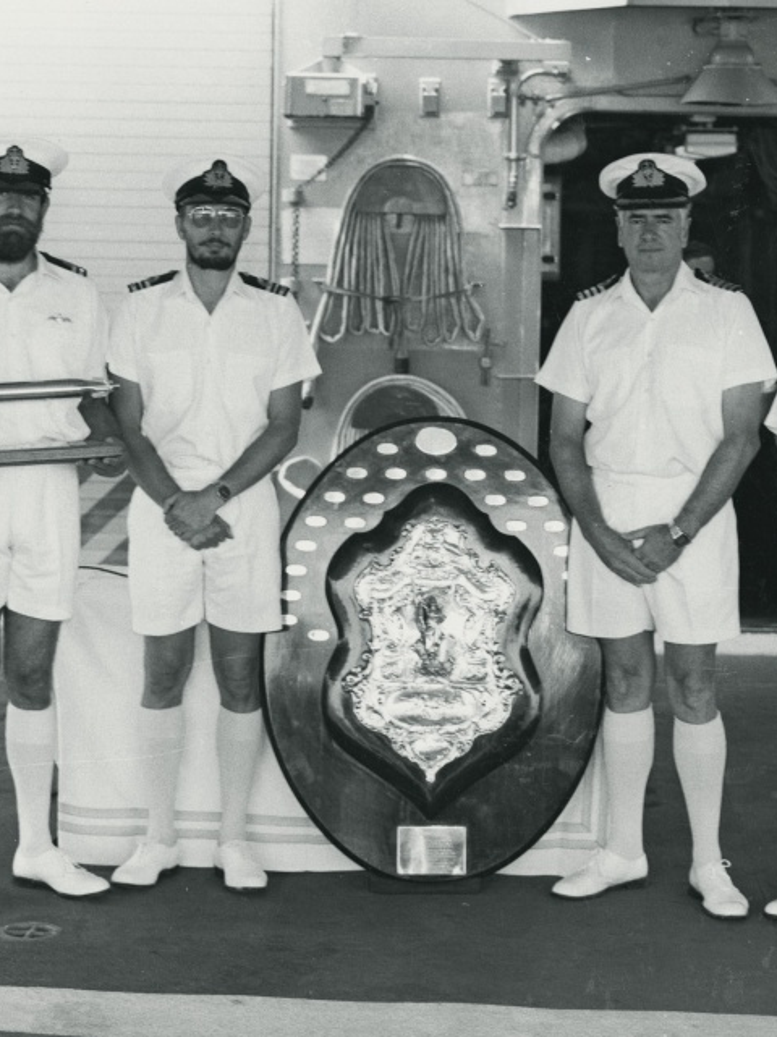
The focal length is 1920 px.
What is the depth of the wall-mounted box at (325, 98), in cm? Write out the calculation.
Edge pixels: (284, 95), (377, 95)
Physical span ≈ 35.4 cm
Span in the image = 377 - 284 = 93 px
Depth = focal length · physical span / span in the image = 1920 · 35.4 / 93 = 730.8 cm
